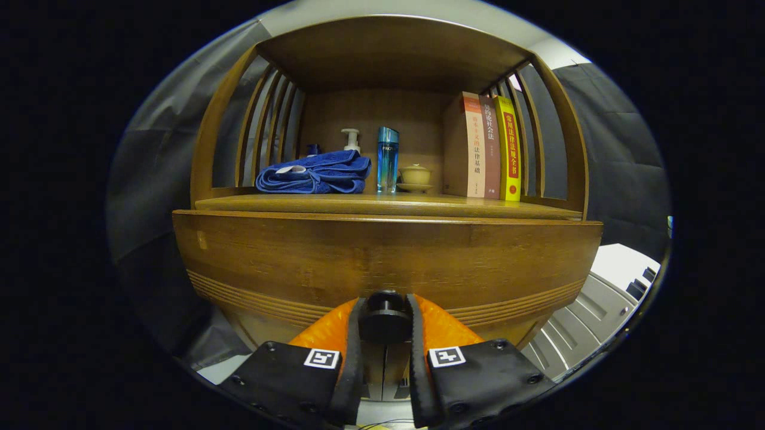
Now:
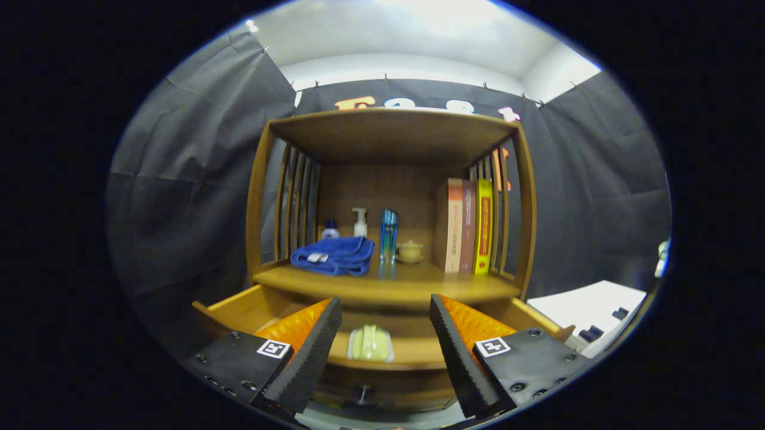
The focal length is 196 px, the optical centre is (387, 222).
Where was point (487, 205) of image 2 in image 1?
[511, 121]
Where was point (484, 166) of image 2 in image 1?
[500, 92]
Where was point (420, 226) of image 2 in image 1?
[426, 153]
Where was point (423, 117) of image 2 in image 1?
[430, 25]
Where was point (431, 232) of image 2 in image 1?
[440, 160]
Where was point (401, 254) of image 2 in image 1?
[404, 179]
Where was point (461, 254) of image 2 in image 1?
[486, 174]
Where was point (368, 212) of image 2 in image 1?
[361, 135]
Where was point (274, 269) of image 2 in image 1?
[231, 196]
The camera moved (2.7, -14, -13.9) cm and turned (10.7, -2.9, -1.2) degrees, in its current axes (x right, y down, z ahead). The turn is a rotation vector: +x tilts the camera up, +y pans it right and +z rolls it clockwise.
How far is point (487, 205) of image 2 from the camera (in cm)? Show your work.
Match in image 1: (511, 121)
Lens distortion: too large to triangulate
Depth by eye ≈ 48.7 cm
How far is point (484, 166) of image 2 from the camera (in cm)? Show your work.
Match in image 1: (500, 92)
Lens distortion: too large to triangulate
Depth by eye ≈ 53.4 cm
